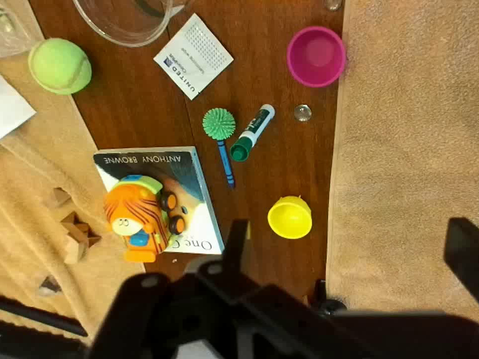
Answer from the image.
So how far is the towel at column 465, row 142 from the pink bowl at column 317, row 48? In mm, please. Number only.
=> 199
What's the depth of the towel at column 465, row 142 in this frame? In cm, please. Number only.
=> 41.6
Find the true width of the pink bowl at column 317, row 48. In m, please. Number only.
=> 0.060
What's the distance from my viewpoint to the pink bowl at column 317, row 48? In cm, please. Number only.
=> 39.5
